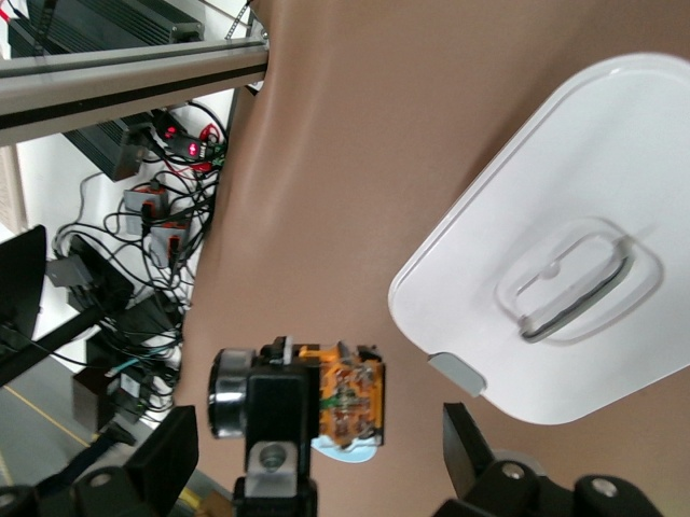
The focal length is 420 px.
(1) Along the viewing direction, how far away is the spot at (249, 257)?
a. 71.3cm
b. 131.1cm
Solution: a
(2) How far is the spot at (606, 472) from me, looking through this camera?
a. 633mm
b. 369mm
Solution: a
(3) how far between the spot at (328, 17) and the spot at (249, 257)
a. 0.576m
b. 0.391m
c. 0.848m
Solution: b
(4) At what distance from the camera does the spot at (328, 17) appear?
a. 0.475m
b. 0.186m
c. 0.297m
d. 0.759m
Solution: a
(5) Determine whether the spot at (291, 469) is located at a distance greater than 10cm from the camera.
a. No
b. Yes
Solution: b
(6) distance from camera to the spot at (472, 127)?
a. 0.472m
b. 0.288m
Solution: a
